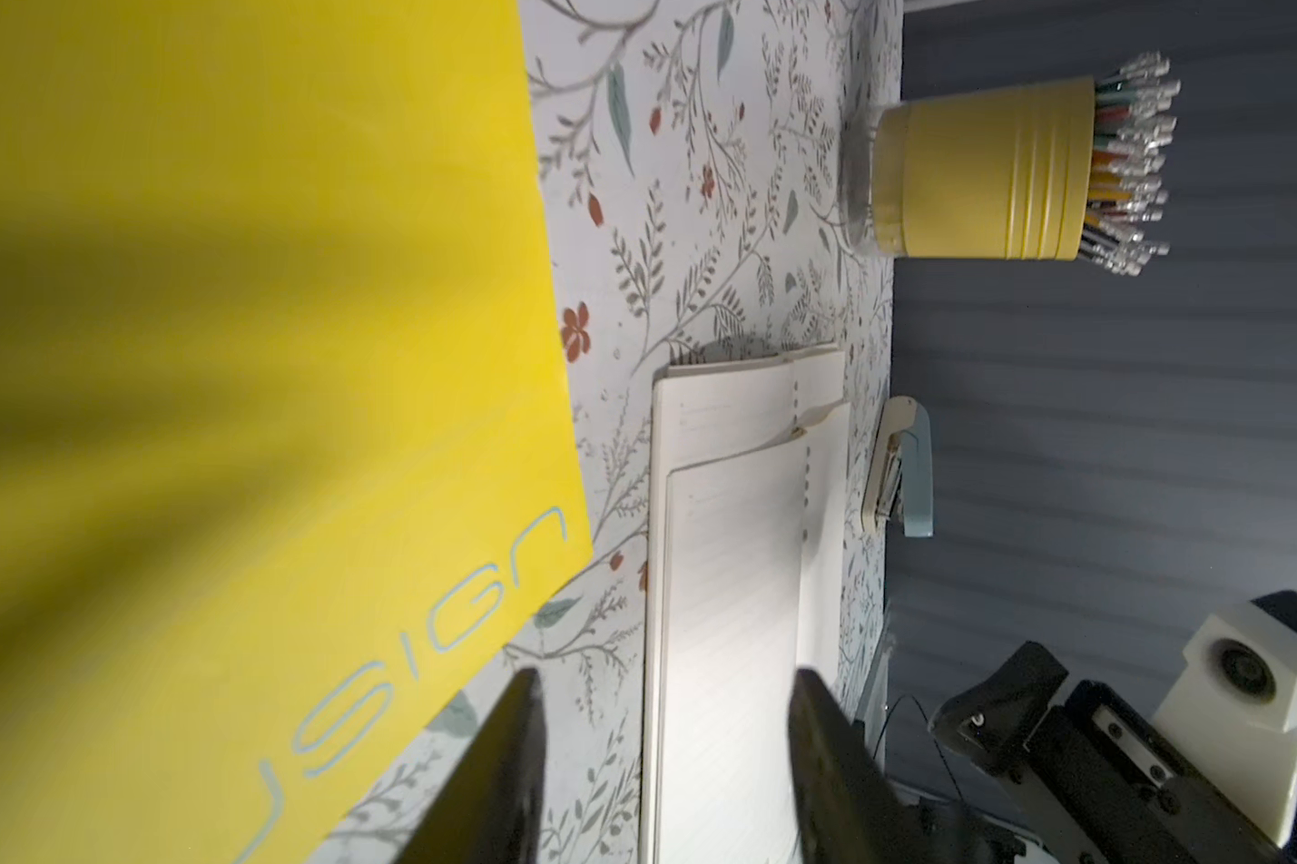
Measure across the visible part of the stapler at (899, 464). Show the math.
Physical span ~ 13.4 cm
Edge pixels: (897, 523), (903, 397)
Span in pixels = sqrt((903 - 897)**2 + (523 - 397)**2) = 126 px
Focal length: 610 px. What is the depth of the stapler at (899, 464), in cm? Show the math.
Distance = focal length * physical span / span in pixels = 610 * 13.4 / 126 = 64.9 cm
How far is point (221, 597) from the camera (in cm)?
9.6
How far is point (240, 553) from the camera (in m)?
0.097
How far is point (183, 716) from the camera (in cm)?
9.3
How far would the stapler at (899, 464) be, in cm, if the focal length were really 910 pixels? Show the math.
Distance = focal length * physical span / span in pixels = 910 * 13.4 / 126 = 96.8 cm
